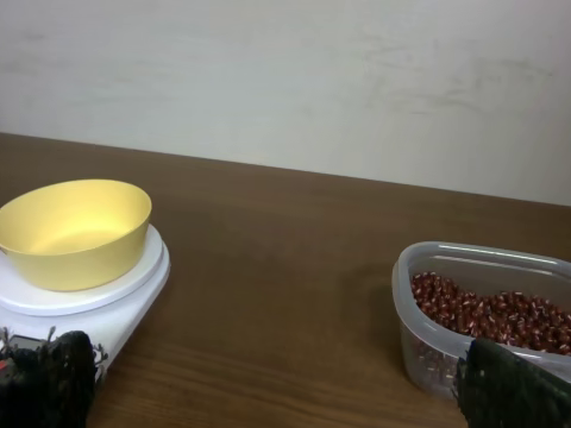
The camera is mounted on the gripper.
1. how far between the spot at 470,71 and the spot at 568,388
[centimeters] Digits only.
54.4
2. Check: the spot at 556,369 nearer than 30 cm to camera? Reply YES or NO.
YES.
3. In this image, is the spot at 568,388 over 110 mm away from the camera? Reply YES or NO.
NO.
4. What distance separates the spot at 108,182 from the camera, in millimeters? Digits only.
359
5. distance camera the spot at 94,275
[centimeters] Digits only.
29.0
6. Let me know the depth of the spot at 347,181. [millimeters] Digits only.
609
